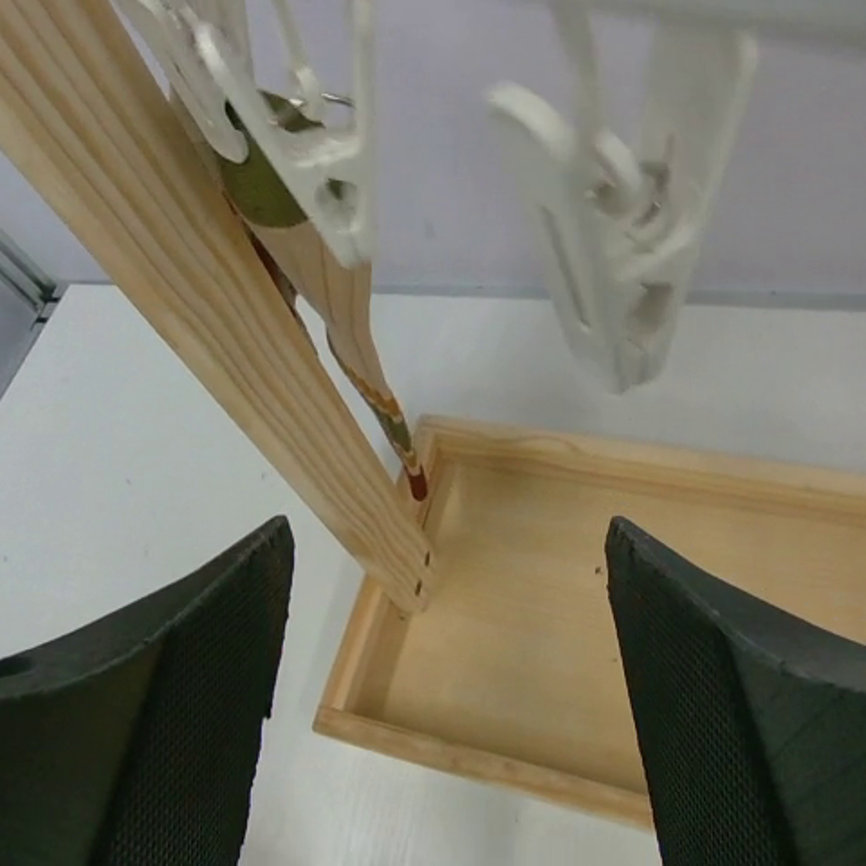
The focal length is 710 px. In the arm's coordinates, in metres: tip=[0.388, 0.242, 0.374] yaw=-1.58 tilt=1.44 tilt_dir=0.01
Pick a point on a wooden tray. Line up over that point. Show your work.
Wooden tray: pixel (491, 686)
Going straight down, the gripper lands at: (565, 769)
Error right in the image: about -0.044 m
Error up in the image: about 0.054 m
Image right, in the arm's axes = (cos(yaw), sin(yaw)) = (cos(-1.58), sin(-1.58)) = (-0.009, -1.000)
Image up, in the arm's axes = (-sin(yaw), cos(yaw)) = (1.000, -0.009)
Move = error right * image right + error up * image up = -0.044 * (-0.009, -1.000) + 0.054 * (1.000, -0.009) = (0.054, 0.044) m
New position = tip + move = (0.388, 0.242) + (0.054, 0.044) = (0.442, 0.286) m
Length of the move = sqrt(0.054^2 + 0.044^2) = 0.070 m
Already lined up (within 0.02 m)? 0.070 >= 0.02, so no
